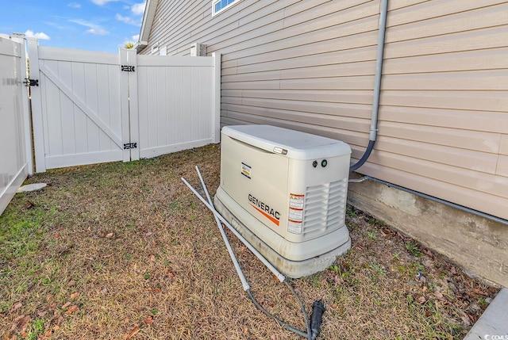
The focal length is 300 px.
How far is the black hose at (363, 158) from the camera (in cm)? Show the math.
Endpoints: (374, 140), (350, 173)
True span ≈ 38.5 cm
Span in pixels = √((374 - 350)² + (173 - 140)²) = 41 px
Distance from the camera = focal length · true span / span in pixels = 300 · 38.5 / 41 = 281.7 cm
